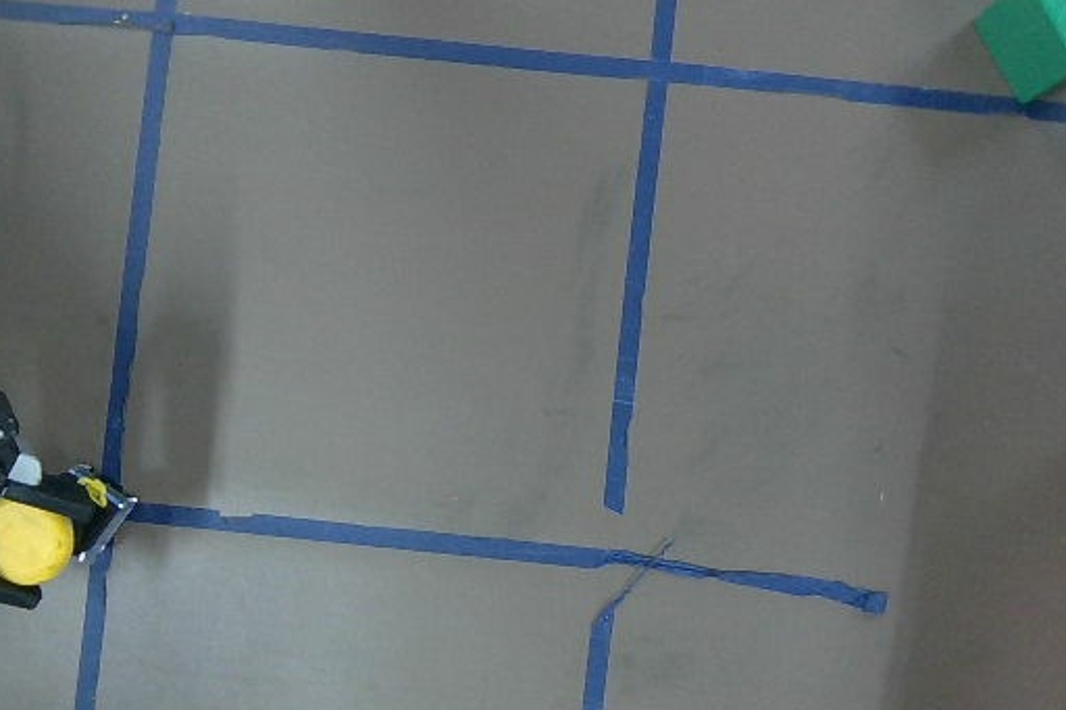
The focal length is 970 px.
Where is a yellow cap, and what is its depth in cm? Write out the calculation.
Pixel: (23, 542)
Edge pixels: (13, 582), (34, 508)
Size in the image = sqrt((34 - 13)**2 + (582 - 508)**2) = 77 px
True size ~ 3.2 cm
Distance = focal length * true size / size in the image = 970 * 3.2 / 77 = 40.3 cm
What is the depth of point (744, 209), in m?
0.47
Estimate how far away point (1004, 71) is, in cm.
46.3
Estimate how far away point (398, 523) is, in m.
0.47
